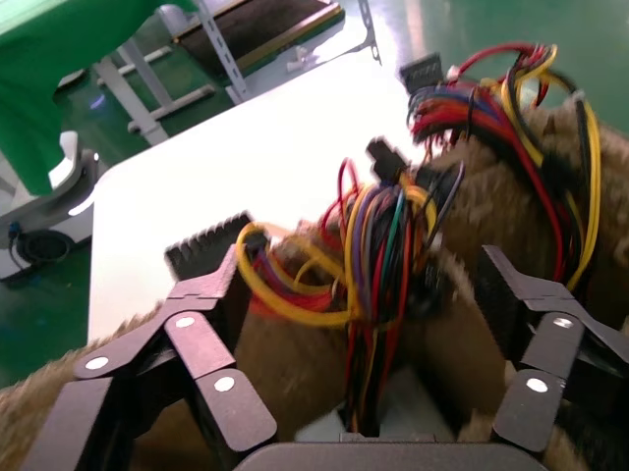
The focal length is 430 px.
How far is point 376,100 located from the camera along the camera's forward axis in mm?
687

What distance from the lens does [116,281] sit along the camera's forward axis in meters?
0.63

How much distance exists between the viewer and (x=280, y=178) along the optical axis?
638 mm

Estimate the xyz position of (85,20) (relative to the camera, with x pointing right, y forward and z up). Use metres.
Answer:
(-0.515, 0.987, 0.485)

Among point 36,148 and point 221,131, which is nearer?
point 221,131

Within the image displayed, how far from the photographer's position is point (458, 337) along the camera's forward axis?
186 millimetres

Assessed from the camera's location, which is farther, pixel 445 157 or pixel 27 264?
pixel 27 264

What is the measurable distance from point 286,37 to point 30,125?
2.480 ft

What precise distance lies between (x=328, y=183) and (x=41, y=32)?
32.25 inches

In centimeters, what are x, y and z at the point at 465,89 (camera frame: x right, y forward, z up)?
(7.2, 20.2, 7.0)

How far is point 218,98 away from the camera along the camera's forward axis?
83.23 inches

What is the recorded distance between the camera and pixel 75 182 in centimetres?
162.5

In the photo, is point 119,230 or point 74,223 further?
point 74,223

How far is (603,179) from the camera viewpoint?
7.18 inches

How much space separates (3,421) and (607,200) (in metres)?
0.27

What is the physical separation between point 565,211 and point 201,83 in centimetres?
232.3

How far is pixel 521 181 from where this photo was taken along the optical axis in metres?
0.20

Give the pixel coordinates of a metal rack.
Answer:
[221,46]
